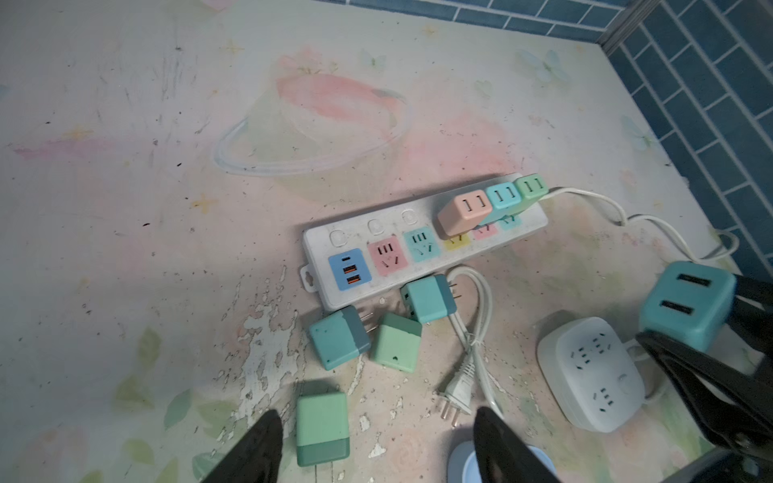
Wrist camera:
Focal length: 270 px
Question: In a camera frame with z pointing forward, is the z-offset from the teal plug at (686, 307) to the peach plug at (464, 211) positive or negative?
Answer: positive

Question: With a barrier placed midway between the white cube at (593, 372) and the pink socket at (387, 254), which side of it in the image, left or right, would the arm reach to grab the white cube at (593, 372)?
Answer: right

Question: If this image were projected onto a thin screen and watched from behind the screen, would the cyan plug at (504, 196) appear to the left or right of the pink socket at (387, 254)?
Answer: left

Question: Is a rightward sweep from the image centre the one that risks meeting the teal plug at (686, 307)?
Answer: yes

Question: With x growing to the right, is centre_x minus the cyan plug at (504, 196)'s x greater than zero?
Answer: no

